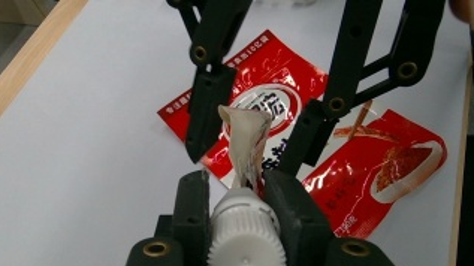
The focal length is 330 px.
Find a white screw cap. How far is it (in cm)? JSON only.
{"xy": [247, 254], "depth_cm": 7.9}
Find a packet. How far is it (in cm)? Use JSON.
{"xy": [377, 163], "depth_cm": 26.4}
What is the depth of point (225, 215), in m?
0.087
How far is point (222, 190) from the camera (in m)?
0.300
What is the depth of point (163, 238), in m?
0.077
